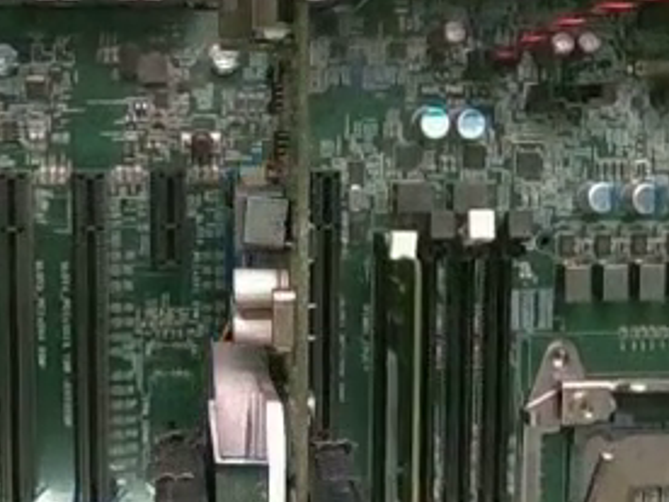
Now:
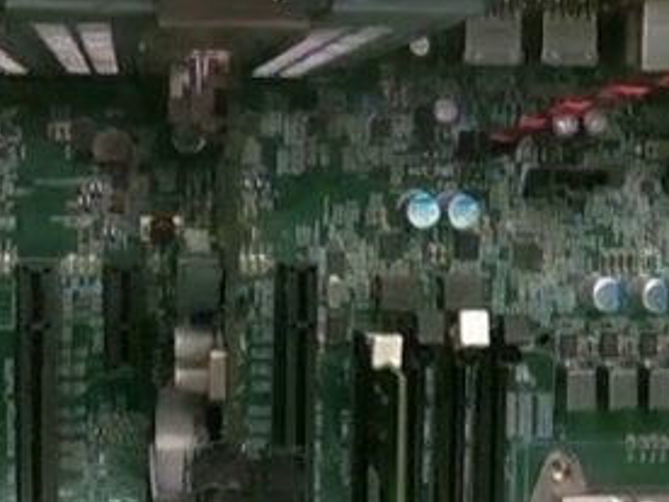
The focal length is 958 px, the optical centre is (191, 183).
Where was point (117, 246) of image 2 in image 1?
[160, 158]
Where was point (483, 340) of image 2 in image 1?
[489, 235]
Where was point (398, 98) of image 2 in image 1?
[412, 22]
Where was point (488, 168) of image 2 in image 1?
[493, 86]
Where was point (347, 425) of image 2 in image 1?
[368, 318]
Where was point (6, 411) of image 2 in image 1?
[62, 306]
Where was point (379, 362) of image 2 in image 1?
[396, 255]
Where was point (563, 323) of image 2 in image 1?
[562, 226]
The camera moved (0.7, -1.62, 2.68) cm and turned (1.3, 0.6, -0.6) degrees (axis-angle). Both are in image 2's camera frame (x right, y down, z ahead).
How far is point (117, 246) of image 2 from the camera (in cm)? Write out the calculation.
Same point in image 1: (160, 158)
Lens distortion: small
With the camera's turn undone = (160, 158) rotated by (-1.3, -0.6, 0.6) degrees = (150, 179)
Parallax in y = 179 − 246 = -67 px
Pixels from centre = 179 − 183 = -4 px
Depth = (focal length × move down − pixels from centre × move ahead) / parallax = (958 × (-1.62) − (-4) × 2.68) / (-67) = (-1551.96 − (-10.72)) / (-67) = -1541.24 / (-67) = 23.0 cm
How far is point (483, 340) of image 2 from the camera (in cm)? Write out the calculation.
Same point in image 1: (489, 235)
Lens distortion: small
With the camera's turn undone = (489, 235) rotated by (-1.3, -0.6, 0.6) degrees = (478, 260)
Parallax in y = 260 − 340 = -80 px
Pixels from centre = 260 − 183 = 77 px
Depth = (focal length × move down − pixels from centre × move ahead) / parallax = (958 × (-1.62) − 77 × 2.68) / (-80) = (-1551.96 − 206.36) / (-80) = -1758.32 / (-80) = 22.0 cm
